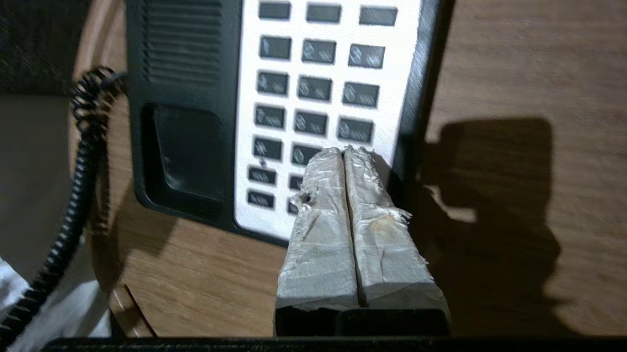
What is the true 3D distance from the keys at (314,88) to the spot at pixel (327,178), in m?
0.050 metres

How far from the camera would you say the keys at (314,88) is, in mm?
134 millimetres

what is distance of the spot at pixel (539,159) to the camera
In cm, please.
14.3 centimetres

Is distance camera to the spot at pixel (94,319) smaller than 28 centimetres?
No

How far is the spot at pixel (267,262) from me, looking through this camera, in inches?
7.6 inches

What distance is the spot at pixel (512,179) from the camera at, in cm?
14.8 centimetres

